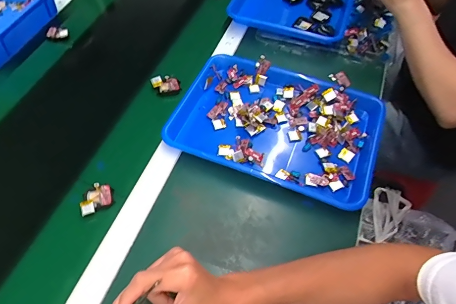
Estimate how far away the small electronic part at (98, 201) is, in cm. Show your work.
Endpoints: (95, 182), (95, 212)
Real size ≈ 4.7 cm
Size in the image = 212 - 182 = 30 px
Focal length ≈ 340 px
Depth = focal length · real size / size in the image = 340 · 4.7 / 30 = 53.3 cm
